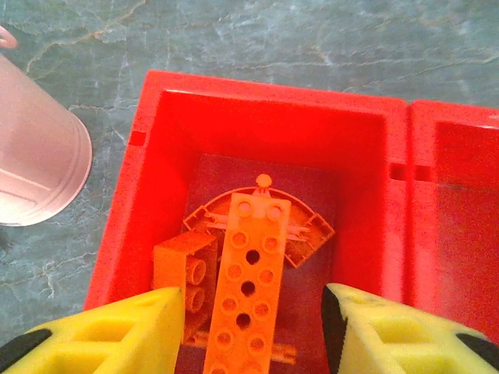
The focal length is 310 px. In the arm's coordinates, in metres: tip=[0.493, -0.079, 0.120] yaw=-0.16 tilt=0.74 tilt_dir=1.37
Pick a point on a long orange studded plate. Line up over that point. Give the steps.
Long orange studded plate: at (248, 273)
Where the gripper would land: (247, 292)
Offset right in the picture ≈ 0.001 m
Offset up in the picture ≈ 0.009 m
Picture right, in the arm's axes = (cos(yaw), sin(yaw)) = (cos(-0.16), sin(-0.16)) = (0.987, -0.159)
Picture up, in the arm's axes = (-sin(yaw), cos(yaw)) = (0.159, 0.987)
Move = offset right × picture right + offset up × picture up = 0.001 × (0.987, -0.159) + 0.009 × (0.159, 0.987) = (0.002, 0.009) m
Goal = tip + move = (0.493, -0.079) + (0.002, 0.009) = (0.495, -0.070) m
Distance to move = √(0.002² + 0.009²) = 0.009 m
Already lined up (within 0.02 m)? 0.009 < 0.02, so yes
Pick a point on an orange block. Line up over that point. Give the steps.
Orange block: at (183, 269)
Where the gripper would land: (247, 292)
Offset right in the picture ≈ -0.030 m
Offset up in the picture ≈ 0.011 m
Picture right, in the arm's axes = (cos(yaw), sin(yaw)) = (cos(-0.16), sin(-0.16)) = (0.987, -0.159)
Picture up, in the arm's axes = (-sin(yaw), cos(yaw)) = (0.159, 0.987)
Move = offset right × picture right + offset up × picture up = -0.030 × (0.987, -0.159) + 0.011 × (0.159, 0.987) = (-0.028, 0.016) m
Goal = tip + move = (0.493, -0.079) + (-0.028, 0.016) = (0.465, -0.063) m
Distance to move = √((-0.028)² + 0.016²) = 0.032 m
Already lined up (within 0.02 m)? 0.032 ≥ 0.02, so no
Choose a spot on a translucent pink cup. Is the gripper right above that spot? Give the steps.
Translucent pink cup: at (35, 149)
Where the gripper would land: (247, 292)
Offset right in the picture ≈ -0.112 m
Offset up in the picture ≈ 0.074 m
Picture right, in the arm's axes = (cos(yaw), sin(yaw)) = (cos(-0.16), sin(-0.16)) = (0.987, -0.159)
Picture up, in the arm's axes = (-sin(yaw), cos(yaw)) = (0.159, 0.987)
Move = offset right × picture right + offset up × picture up = -0.112 × (0.987, -0.159) + 0.074 × (0.159, 0.987) = (-0.099, 0.091) m
Goal = tip + move = (0.493, -0.079) + (-0.099, 0.091) = (0.394, 0.012) m
Distance to move = √((-0.099)² + 0.091²) = 0.134 m
Lined up (within 0.02 m)? 0.134 ≥ 0.02, so no
